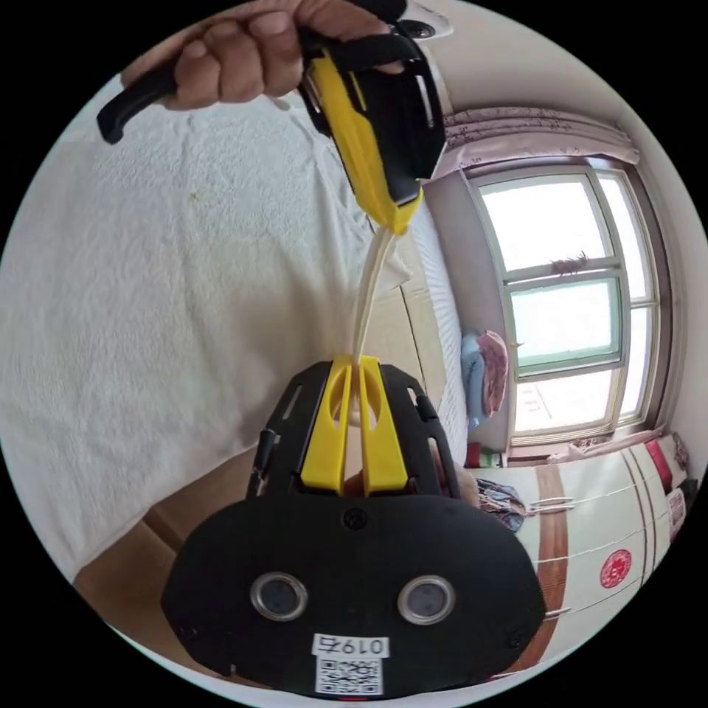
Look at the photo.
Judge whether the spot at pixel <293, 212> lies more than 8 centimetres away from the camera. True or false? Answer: True
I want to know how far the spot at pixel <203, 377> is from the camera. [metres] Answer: 0.10 metres
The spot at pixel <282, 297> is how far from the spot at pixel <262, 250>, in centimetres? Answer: 4 centimetres
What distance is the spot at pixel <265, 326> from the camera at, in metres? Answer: 0.14 metres
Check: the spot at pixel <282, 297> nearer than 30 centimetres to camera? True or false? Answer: True
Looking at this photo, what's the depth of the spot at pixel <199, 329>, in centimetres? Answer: 10 centimetres
